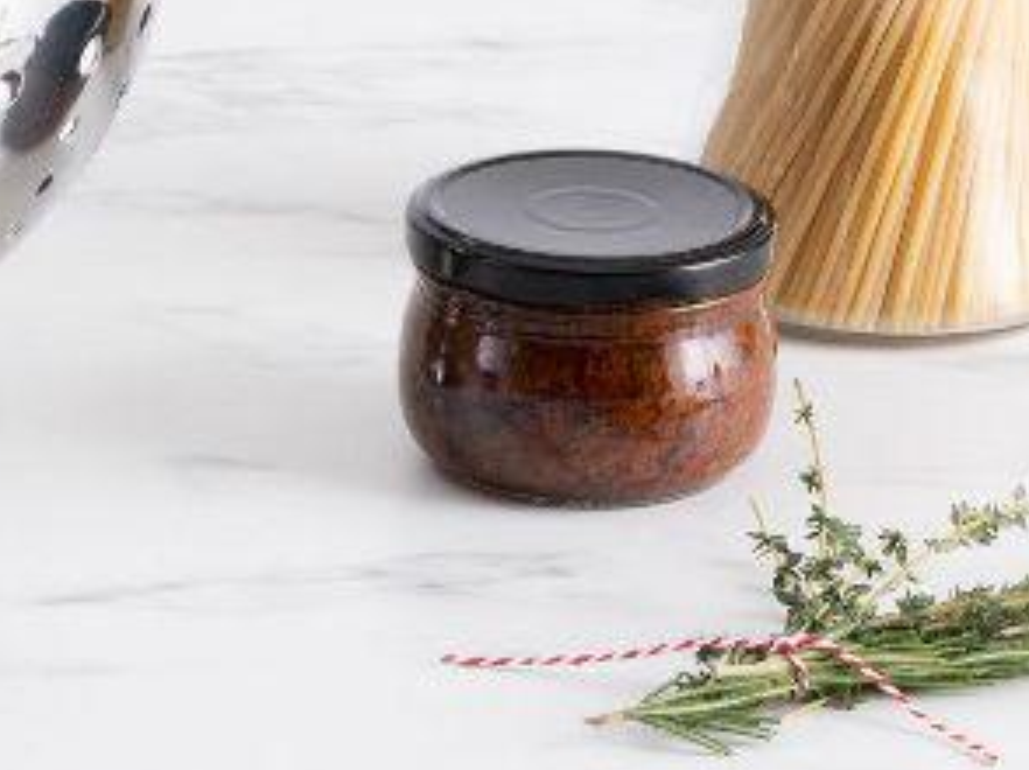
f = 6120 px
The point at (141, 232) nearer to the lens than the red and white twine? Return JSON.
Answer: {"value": false}
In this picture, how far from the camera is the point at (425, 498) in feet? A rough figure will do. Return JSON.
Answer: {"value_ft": 5}
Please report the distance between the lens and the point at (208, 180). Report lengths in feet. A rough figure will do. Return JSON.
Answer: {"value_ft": 5}
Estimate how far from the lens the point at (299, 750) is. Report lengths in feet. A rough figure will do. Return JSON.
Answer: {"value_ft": 4}
